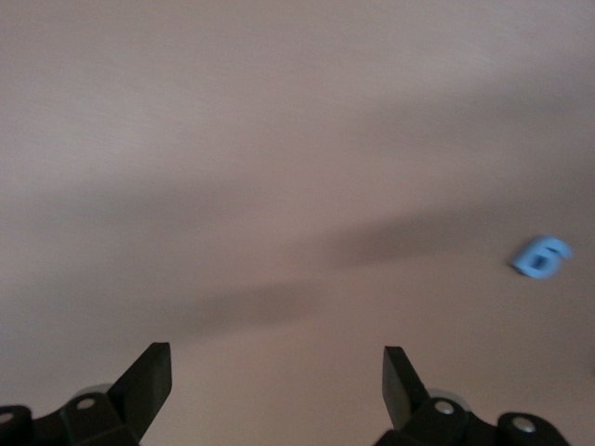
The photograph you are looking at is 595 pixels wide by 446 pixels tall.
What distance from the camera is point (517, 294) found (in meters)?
0.276

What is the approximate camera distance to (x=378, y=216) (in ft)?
0.856

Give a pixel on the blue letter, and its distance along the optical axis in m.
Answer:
[542, 257], 0.261 m

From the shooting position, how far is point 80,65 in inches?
9.29

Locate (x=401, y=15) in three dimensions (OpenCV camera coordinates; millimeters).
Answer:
(63, -133, 224)

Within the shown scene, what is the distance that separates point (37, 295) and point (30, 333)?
3.8 cm

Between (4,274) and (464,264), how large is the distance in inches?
14.03

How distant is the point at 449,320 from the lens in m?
0.284

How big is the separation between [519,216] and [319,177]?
0.484 ft

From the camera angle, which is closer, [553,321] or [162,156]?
[162,156]

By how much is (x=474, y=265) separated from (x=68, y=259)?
0.310 meters

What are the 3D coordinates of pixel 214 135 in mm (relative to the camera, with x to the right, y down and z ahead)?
(-59, -63, 247)

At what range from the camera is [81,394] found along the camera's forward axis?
107mm

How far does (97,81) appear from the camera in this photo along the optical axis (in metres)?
0.238

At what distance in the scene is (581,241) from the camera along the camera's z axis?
0.263m

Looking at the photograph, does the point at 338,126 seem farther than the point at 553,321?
No

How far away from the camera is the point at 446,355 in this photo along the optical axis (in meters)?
0.293
